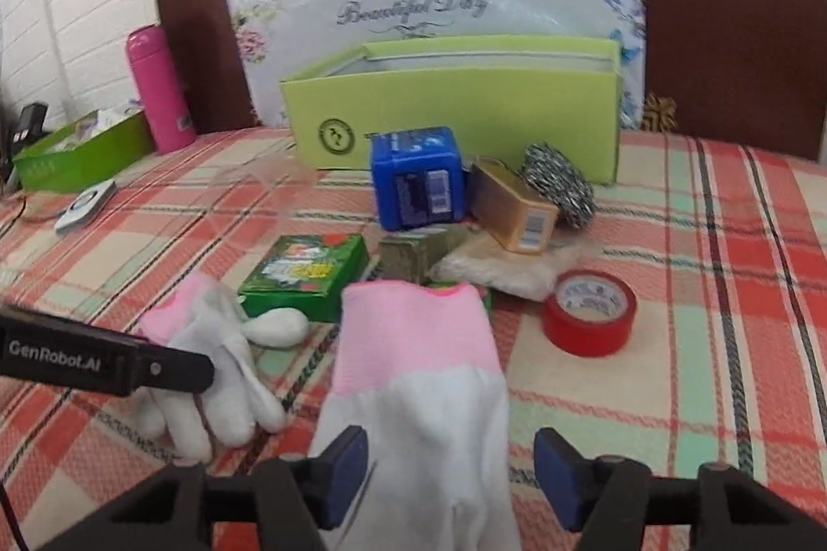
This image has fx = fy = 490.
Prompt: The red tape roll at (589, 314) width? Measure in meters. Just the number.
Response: 0.046

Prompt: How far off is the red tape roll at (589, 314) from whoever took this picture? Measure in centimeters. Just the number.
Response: 22.6

